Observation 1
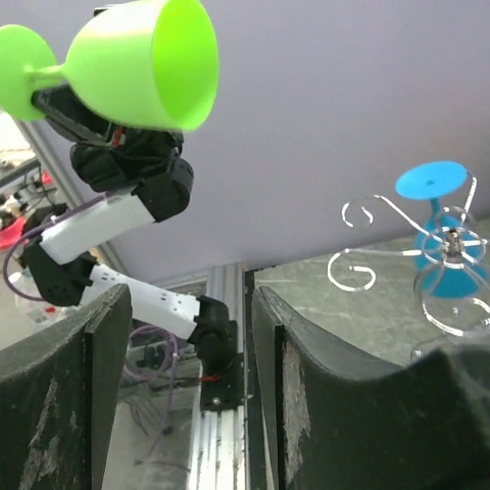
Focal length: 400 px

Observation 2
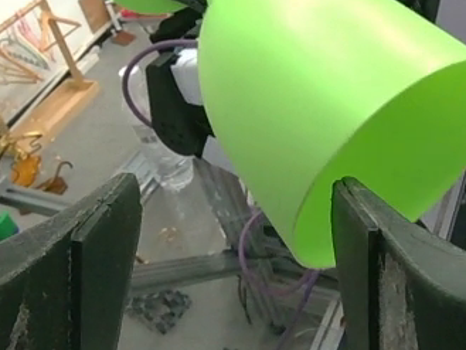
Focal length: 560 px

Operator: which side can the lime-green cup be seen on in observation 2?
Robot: right
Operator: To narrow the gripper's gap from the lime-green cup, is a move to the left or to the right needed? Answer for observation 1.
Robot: left
